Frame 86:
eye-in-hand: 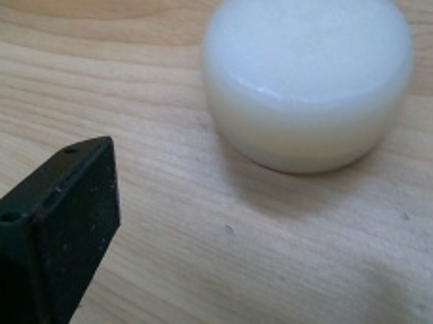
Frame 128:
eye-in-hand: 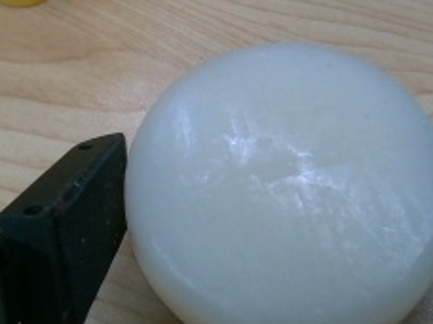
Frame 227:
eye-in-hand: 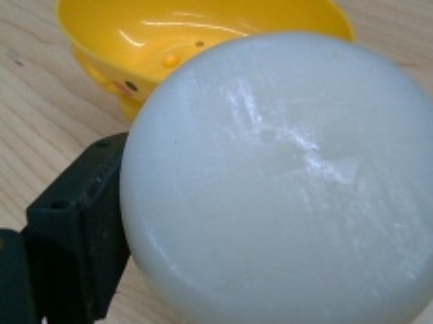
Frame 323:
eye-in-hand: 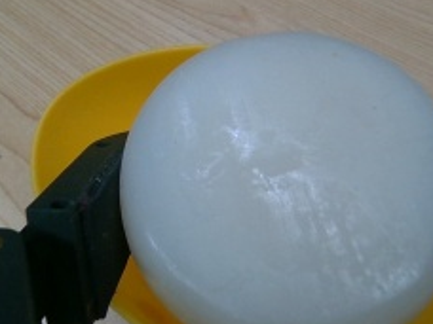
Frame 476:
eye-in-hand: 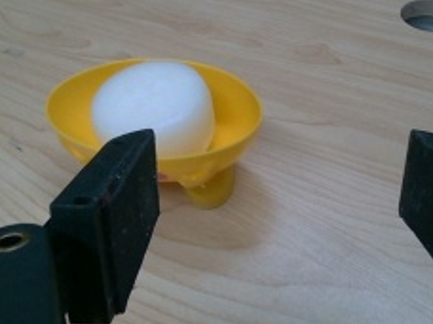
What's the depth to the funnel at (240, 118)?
0.232 m

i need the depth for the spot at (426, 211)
0.090 m

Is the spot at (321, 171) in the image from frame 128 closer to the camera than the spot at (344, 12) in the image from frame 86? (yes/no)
yes

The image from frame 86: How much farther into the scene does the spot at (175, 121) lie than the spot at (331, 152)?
0.035 m

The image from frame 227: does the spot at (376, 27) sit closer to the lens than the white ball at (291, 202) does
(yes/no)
no

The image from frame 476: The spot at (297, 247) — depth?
0.222 m

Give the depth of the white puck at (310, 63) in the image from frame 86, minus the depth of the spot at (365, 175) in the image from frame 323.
0.050 m

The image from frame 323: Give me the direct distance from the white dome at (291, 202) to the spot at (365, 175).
0.013 m

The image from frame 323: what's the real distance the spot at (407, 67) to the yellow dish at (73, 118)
0.133 m

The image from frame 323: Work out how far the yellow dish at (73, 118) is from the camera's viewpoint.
0.114 m

